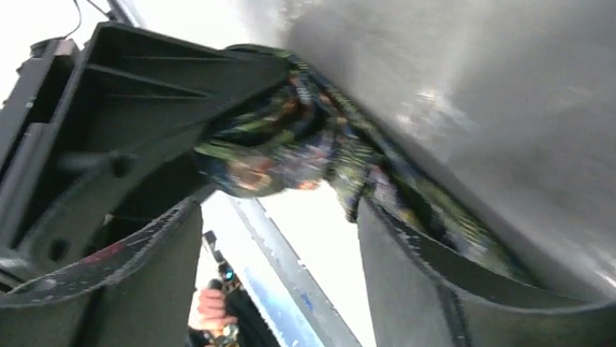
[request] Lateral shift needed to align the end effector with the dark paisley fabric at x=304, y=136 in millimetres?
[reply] 9 mm to the right
